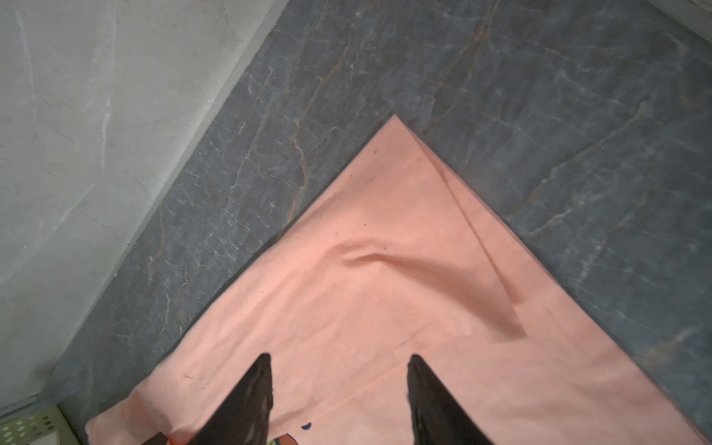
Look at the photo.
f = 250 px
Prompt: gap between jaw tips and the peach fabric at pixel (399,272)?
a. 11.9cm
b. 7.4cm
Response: a.

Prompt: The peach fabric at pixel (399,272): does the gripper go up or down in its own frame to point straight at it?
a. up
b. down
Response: b.

